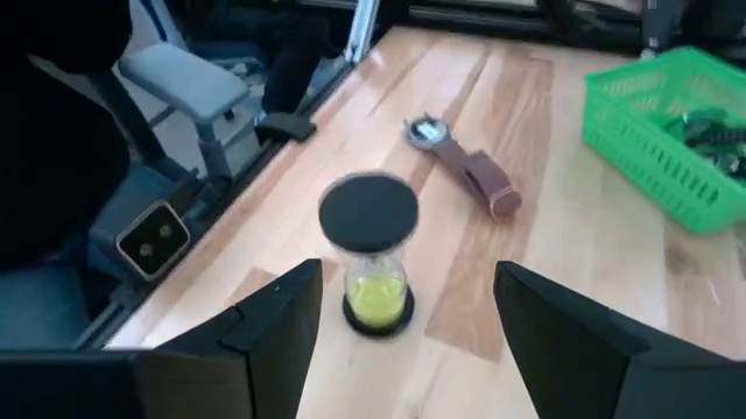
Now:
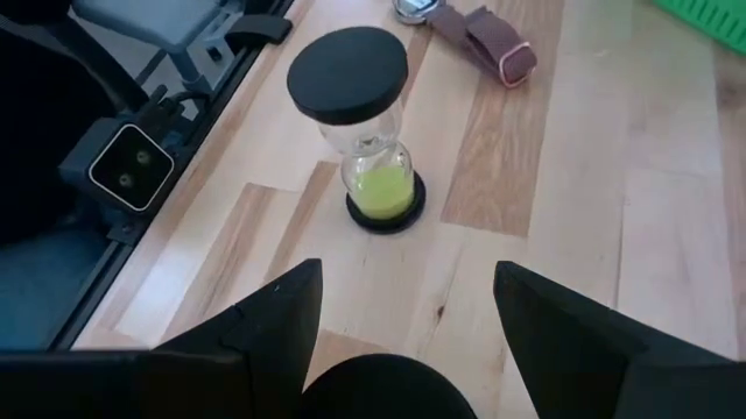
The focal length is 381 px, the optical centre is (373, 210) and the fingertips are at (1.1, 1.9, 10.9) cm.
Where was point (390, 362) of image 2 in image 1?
out of view
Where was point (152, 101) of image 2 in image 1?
[183, 180]
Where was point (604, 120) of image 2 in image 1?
[573, 265]
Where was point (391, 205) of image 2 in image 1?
[382, 315]
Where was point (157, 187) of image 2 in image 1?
[169, 258]
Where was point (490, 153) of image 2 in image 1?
[474, 278]
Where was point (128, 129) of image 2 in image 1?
[161, 208]
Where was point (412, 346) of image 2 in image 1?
out of view
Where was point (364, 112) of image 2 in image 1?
[378, 249]
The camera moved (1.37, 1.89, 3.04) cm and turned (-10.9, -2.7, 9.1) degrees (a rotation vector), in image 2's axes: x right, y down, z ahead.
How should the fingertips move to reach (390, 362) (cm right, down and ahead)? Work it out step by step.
Same point in image 1: out of view, so can't triangulate
Depth ≈ 8.7 cm
Right of the camera = (x − centre x) × depth / focal length = (390 − 373) × 8.7 / 381 = 0.4 cm
Down from the camera = (y − centre y) × depth / focal length = (362 − 210) × 8.7 / 381 = 3.5 cm
From the fingertips = (right, down, depth) − fingertips = (0.4, 3.5, 8.7) − (1.1, 1.9, 10.9) = (-0.7, 1.6, -2.2) cm
Between the fingers? maybe
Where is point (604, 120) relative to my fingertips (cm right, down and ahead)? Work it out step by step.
Same point in image 1: (573, 265)
Lens distortion: small
With the camera's turn undone = (573, 265) rotated by (10.9, 2.7, -9.1) degrees = (597, 158)
Disparity in y = 158 − 120 = 38 px
Pixels from centre = 158 − 210 = -52 px
Depth = (focal length × move down − pixels from centre × move ahead) / disparity = (381 × 1.89 − (-52) × 3.04) / 38 = (720.09 − (-158.08)) / 38 = 878.17 / 38 = 23.1 cm
Right of the camera ≈ 14.2 cm
Down from the camera ≈ -5.5 cm
From the fingertips = (right, down, depth) − fingertips = (14.2, -5.5, 23.1) − (1.1, 1.9, 10.9) = (13.1, -7.4, 12.2) cm
Between the fingers? no
